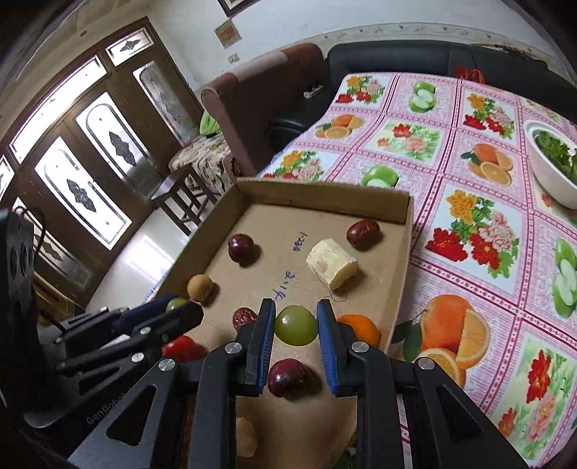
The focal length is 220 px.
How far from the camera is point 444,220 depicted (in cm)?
17.7

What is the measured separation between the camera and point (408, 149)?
9.70 inches

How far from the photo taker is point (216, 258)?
9.66 inches

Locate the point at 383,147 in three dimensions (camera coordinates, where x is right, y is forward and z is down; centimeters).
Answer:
(12.2, 26.5, -13.9)

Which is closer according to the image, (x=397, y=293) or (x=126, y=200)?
(x=397, y=293)

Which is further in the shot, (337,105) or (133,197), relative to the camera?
(133,197)

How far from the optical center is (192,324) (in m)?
0.135

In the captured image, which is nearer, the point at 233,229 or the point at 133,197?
the point at 233,229

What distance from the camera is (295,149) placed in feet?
1.102

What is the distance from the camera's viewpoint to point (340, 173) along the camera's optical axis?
0.870ft

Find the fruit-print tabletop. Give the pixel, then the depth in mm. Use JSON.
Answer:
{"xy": [468, 201], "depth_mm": 175}

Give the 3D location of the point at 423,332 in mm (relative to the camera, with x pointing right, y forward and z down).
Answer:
(95, 135, 62)

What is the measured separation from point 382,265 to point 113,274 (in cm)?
307.4

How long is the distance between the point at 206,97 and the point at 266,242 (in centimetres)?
117.3

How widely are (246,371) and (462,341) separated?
150mm

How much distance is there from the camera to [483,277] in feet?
0.441

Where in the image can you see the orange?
(360,328)

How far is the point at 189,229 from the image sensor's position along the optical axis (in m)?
1.780

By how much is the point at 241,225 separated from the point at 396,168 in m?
0.202
